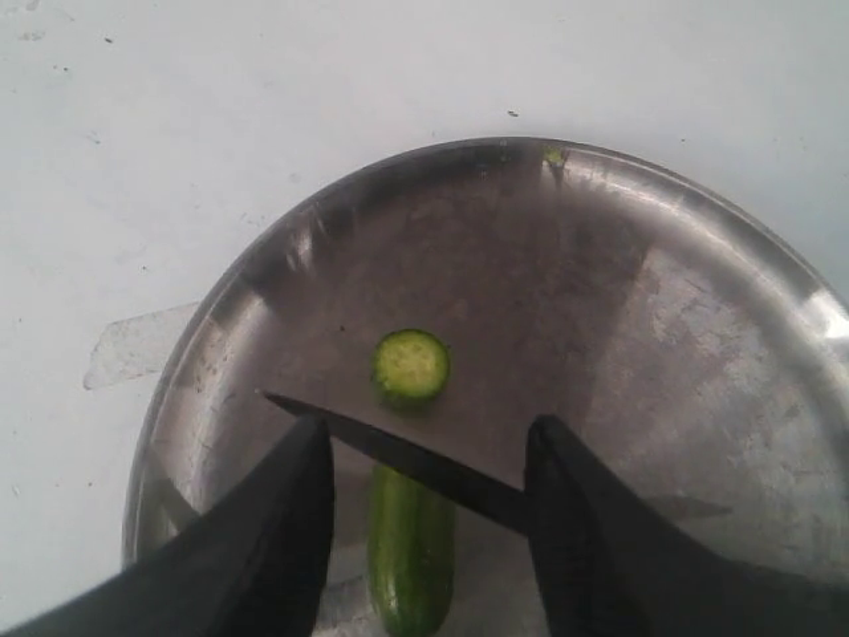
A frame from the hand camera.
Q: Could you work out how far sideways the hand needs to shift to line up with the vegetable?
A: 0.4 cm left
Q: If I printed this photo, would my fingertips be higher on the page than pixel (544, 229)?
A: no
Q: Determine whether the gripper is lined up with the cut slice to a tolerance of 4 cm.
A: yes
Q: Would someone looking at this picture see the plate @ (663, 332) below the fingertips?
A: no
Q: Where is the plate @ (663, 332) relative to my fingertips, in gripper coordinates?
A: 8.7 cm right, 2.8 cm down, 11.9 cm forward
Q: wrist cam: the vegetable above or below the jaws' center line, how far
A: 5.5 cm down
